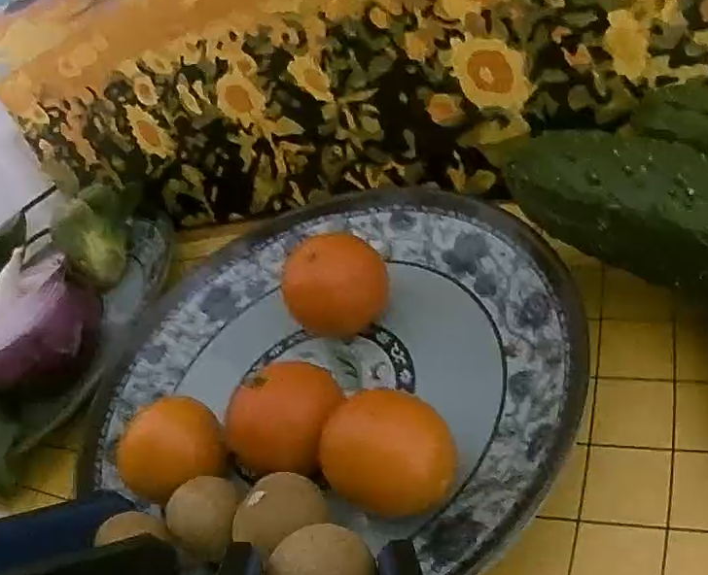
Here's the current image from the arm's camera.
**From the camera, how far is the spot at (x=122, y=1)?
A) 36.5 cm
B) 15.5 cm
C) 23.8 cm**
C

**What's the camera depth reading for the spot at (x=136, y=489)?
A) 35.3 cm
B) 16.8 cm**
B

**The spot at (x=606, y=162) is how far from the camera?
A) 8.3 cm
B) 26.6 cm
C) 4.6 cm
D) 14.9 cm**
D

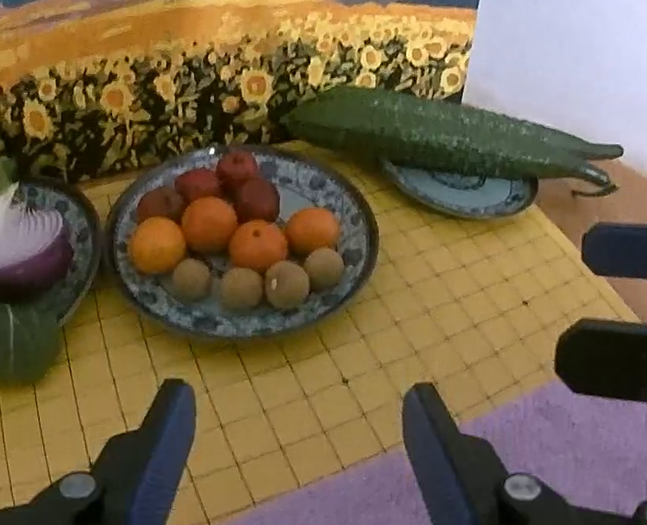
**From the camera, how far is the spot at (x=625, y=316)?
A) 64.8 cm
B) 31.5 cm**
B

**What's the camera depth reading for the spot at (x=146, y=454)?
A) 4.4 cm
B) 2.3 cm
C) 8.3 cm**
C

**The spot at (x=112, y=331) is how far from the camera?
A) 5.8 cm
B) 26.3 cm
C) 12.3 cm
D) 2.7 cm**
B

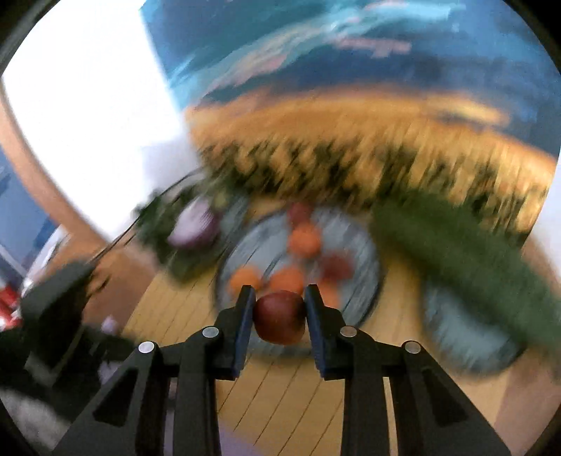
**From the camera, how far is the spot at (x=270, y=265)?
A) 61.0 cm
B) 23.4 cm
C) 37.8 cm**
B

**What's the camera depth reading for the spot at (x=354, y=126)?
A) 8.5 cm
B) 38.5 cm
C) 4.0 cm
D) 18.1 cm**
D

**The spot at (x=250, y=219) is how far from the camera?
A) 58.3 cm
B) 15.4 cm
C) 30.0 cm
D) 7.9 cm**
C

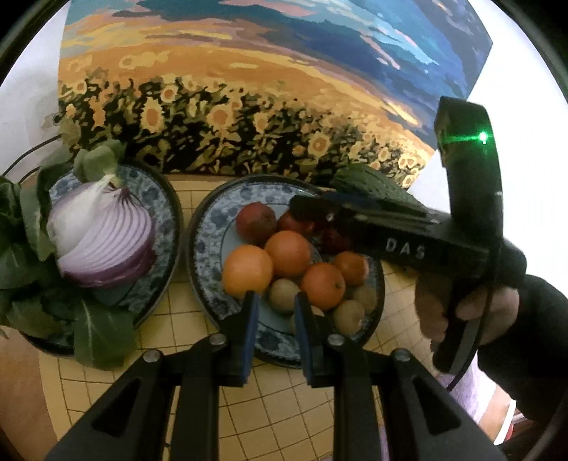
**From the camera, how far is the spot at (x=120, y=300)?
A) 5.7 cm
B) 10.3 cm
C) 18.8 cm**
B

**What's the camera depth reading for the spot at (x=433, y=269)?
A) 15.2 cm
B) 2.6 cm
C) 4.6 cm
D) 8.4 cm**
D

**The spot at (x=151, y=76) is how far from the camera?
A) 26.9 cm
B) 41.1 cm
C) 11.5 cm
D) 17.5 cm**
C

